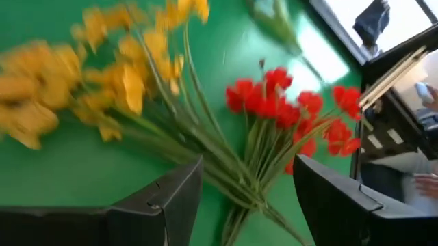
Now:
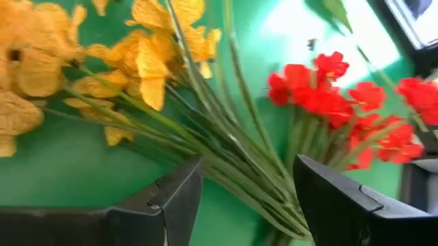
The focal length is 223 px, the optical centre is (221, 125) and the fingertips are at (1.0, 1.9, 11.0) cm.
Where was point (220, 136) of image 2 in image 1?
[184, 132]
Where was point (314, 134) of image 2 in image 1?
[265, 133]
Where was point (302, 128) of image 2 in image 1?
[255, 128]
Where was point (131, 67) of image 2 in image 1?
[118, 86]
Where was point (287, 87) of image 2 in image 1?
[241, 96]
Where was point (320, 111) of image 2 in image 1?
[269, 114]
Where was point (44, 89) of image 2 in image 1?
[59, 102]
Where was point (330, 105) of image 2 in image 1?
[277, 109]
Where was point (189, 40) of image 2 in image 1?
[160, 65]
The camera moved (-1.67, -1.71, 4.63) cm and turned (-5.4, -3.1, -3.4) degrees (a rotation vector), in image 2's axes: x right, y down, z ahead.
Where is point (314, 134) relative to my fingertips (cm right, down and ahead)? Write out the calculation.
In image 1: (265, 133)
Lens distortion: small
Corrected for the turn = (265, 133) rotated by (5.4, 3.1, 3.4) degrees = (278, 115)
Disparity in x = 278 − 314 = -36 px
Pixels from centre = 278 − 221 = 57 px
Depth = (focal length × move right − pixels from centre × move ahead) / disparity = (223 × (-1.67) − 57 × 4.63) / (-36) = (-372.41 − 263.91) / (-36) = -636.32 / (-36) = 17.7 cm
Right of the camera = (x − centre x) × depth / focal length = (314 − 221) × 17.7 / 223 = 7.4 cm
Down from the camera = (y − centre y) × depth / focal length = (134 − 125) × 17.7 / 223 = 0.7 cm
From the fingertips = (right, down, depth) − fingertips = (7.4, 0.7, 17.7) − (1.0, 1.9, 11.0) = (6.4, -1.2, 6.7) cm
If I closed now, would that point be between the fingertips? no
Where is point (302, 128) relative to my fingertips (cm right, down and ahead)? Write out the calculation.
In image 1: (255, 128)
Lens distortion: small
Corrected for the turn = (255, 128) rotated by (5.4, 3.1, 3.4) degrees = (268, 109)
Disparity in x = 268 − 302 = -34 px
Pixels from centre = 268 − 221 = 47 px
Depth = (focal length × move right − pixels from centre × move ahead) / disparity = (223 × (-1.67) − 47 × 4.63) / (-34) = (-372.41 − 217.61) / (-34) = -590.02 / (-34) = 17.4 cm
Right of the camera = (x − centre x) × depth / focal length = (302 − 221) × 17.4 / 223 = 6.3 cm
Down from the camera = (y − centre y) × depth / focal length = (128 − 125) × 17.4 / 223 = 0.2 cm
From the fingertips = (right, down, depth) − fingertips = (6.3, 0.2, 17.4) − (1.0, 1.9, 11.0) = (5.3, -1.7, 6.4) cm
If I closed now, would that point be between the fingertips? no
